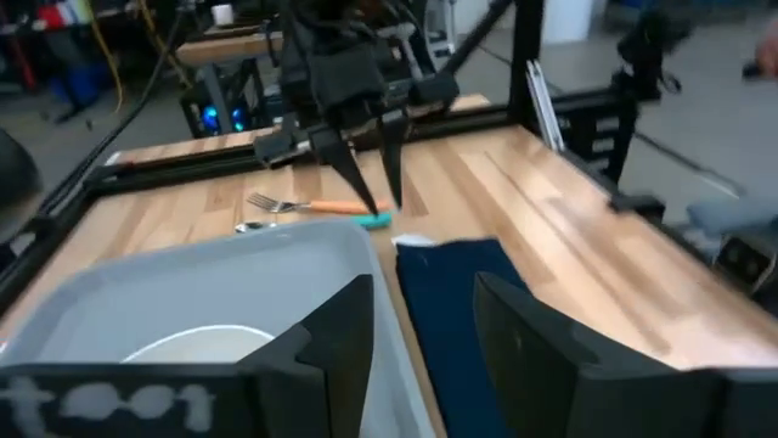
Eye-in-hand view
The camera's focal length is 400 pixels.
Prompt: Which of left or right would make the claim 'the fork at (342, 207) isn't on the gripper's ___' the truth, judging by the camera view?
A. left B. right
Response: B

Prompt: In an image editor, if I drag the gripper horizontally until it overlaps the fork at (342, 207), which direction, left or right, do I drag?
A. right B. left
Response: B

